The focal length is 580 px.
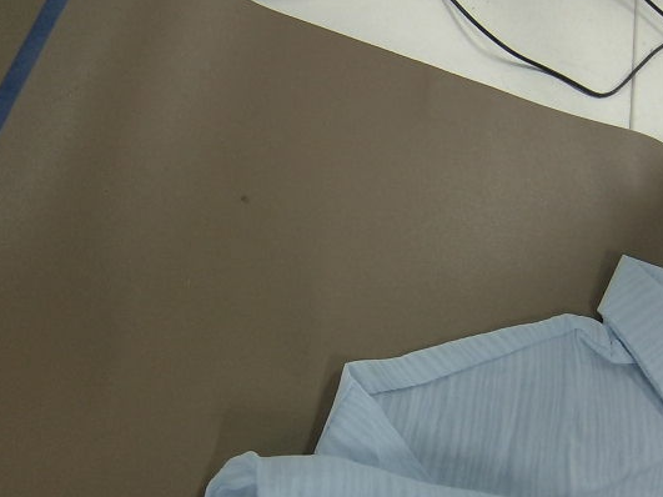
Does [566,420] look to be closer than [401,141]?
Yes

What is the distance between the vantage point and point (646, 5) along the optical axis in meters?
0.563

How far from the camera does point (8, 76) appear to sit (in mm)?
280

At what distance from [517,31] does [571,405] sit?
35.5 cm

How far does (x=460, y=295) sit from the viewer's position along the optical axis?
292mm

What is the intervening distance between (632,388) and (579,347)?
3.4 centimetres

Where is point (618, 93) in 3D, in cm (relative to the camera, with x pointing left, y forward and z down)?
(-25.2, 51.5, -13.6)

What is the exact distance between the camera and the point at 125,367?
0.245 meters

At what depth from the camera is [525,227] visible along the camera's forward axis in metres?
0.315

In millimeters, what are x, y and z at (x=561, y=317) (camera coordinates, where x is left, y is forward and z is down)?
(-118, 298, 36)

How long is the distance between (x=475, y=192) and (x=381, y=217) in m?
0.057

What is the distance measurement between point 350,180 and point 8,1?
0.633ft

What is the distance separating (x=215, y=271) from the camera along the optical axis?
0.269 meters

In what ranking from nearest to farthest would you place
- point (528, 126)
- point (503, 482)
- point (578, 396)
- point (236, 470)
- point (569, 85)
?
point (236, 470)
point (503, 482)
point (578, 396)
point (528, 126)
point (569, 85)

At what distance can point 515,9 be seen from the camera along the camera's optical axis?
1.717 feet

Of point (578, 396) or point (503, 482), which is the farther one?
point (578, 396)

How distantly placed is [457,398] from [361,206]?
106mm

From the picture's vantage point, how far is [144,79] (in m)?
0.296

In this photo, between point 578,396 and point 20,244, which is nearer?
point 20,244

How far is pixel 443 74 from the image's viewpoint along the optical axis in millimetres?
340

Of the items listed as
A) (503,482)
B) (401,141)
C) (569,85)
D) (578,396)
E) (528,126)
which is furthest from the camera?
(569,85)

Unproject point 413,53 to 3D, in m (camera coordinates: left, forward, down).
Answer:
(-0.067, 0.481, -0.159)

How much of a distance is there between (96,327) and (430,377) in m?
0.152
